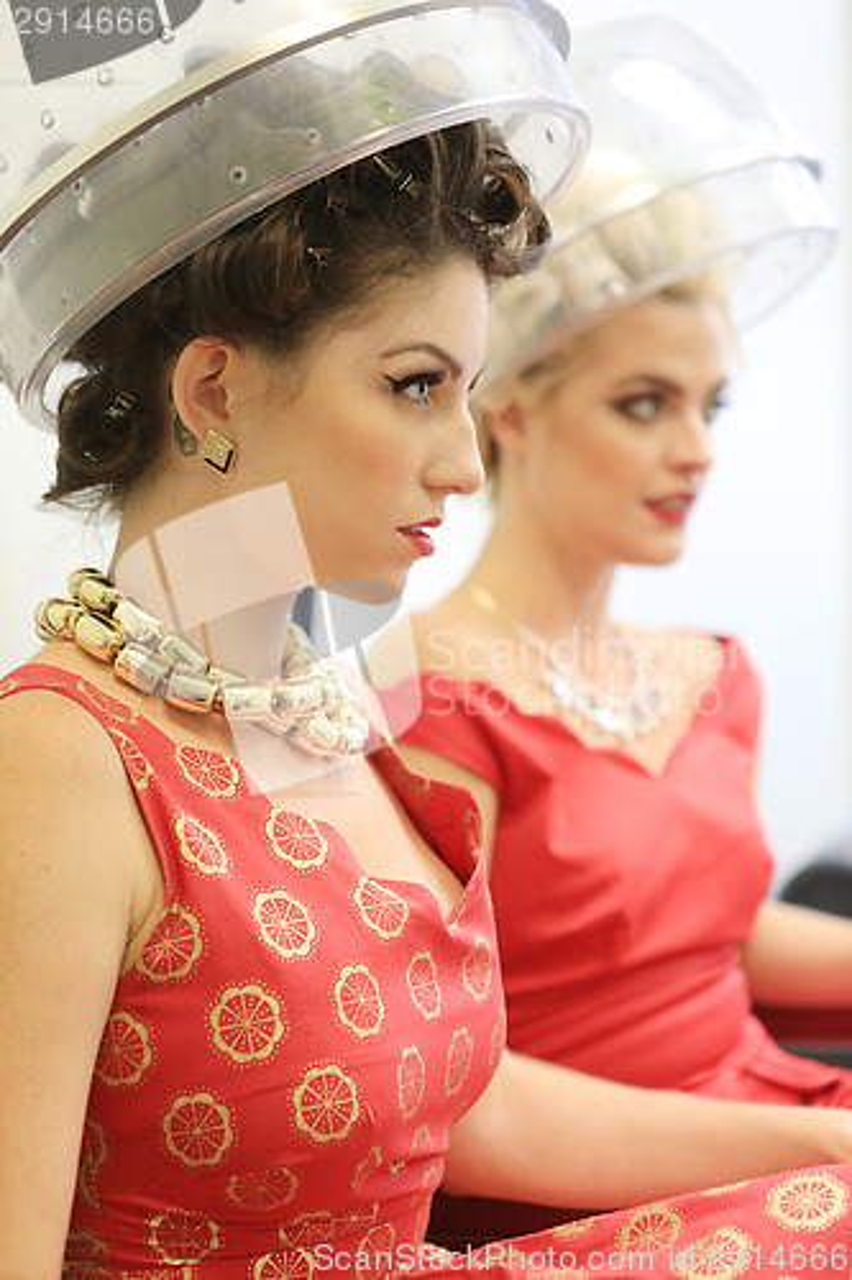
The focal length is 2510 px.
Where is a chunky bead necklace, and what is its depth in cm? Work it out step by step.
Pixel: (200, 682)
Endpoints: (39, 605), (367, 733)
Size in the image = sqrt((367 - 39)^2 + (733 - 605)^2) = 352 px
True size: about 17.9 cm
Distance = focal length * true size / size in the image = 2510 * 17.9 / 352 = 127.6 cm
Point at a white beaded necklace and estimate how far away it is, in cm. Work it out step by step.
Pixel: (584, 692)
Endpoints: (466, 592), (656, 728)
Size in the image = sqrt((656 - 466)^2 + (728 - 592)^2) = 234 px
True size: about 17.0 cm
Distance = focal length * true size / size in the image = 2510 * 17.0 / 234 = 182.4 cm
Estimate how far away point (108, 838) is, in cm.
118.2
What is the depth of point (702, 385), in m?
1.798
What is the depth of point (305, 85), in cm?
119.3
